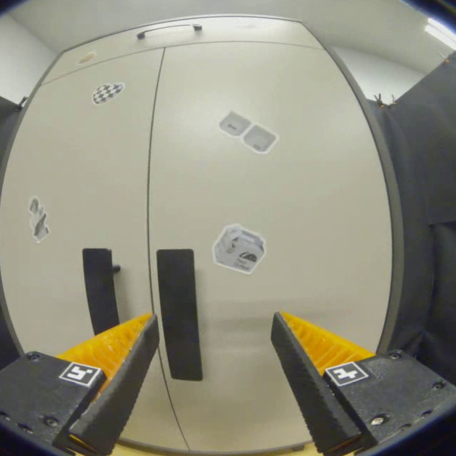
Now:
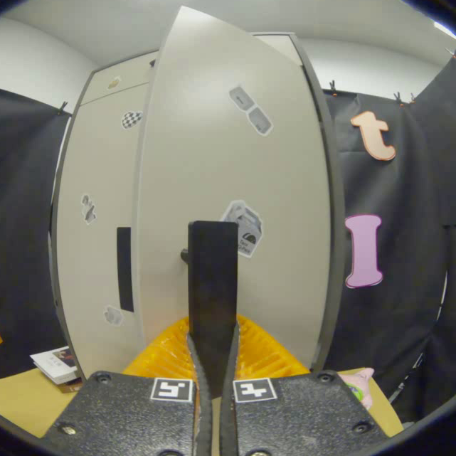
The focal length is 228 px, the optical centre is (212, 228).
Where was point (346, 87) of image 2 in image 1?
hidden
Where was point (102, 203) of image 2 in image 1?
[57, 209]
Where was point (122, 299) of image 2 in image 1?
hidden
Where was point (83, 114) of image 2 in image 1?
[41, 95]
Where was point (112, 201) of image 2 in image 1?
[72, 205]
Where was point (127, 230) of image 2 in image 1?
[99, 251]
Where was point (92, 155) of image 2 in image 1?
[46, 142]
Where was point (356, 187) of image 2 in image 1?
hidden
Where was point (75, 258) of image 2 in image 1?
[26, 288]
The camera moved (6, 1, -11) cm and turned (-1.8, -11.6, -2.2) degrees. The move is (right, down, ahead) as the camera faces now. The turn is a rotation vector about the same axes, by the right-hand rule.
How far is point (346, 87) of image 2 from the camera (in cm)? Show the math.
Same point in image 1: hidden, so can't triangulate
Depth ≈ 72.5 cm
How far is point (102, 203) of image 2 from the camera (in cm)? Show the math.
Same point in image 1: (57, 209)
Lens distortion: too large to triangulate
Depth ≈ 36.0 cm
